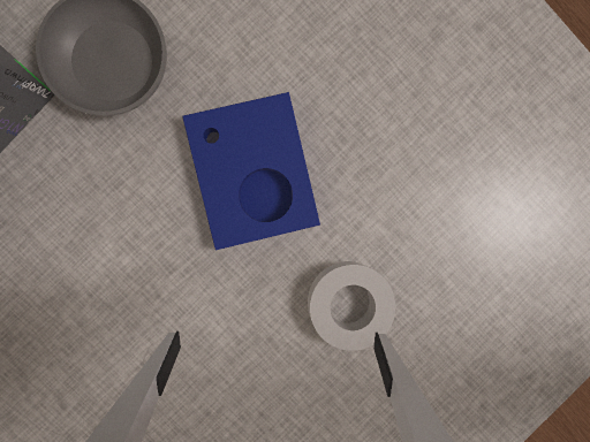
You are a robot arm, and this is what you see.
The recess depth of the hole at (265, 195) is 0.5 inches.
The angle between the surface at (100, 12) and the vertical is 50 deg.
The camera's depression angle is 87 deg.
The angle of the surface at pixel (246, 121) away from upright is 90 deg.
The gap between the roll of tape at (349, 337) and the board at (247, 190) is 1.2 inches.
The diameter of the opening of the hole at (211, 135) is 0.4 inches.
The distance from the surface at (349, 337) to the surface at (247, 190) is 5.0 inches.
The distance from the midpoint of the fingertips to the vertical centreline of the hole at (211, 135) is 4.3 inches.
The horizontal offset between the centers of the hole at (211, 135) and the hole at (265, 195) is 2.2 inches.
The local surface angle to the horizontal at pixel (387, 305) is 0 deg.
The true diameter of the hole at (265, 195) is 1.5 inches.
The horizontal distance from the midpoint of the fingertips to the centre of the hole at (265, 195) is 2.3 inches.
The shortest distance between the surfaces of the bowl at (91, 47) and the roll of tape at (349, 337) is 6.6 inches.
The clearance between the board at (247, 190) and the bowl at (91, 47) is 0.9 inches.
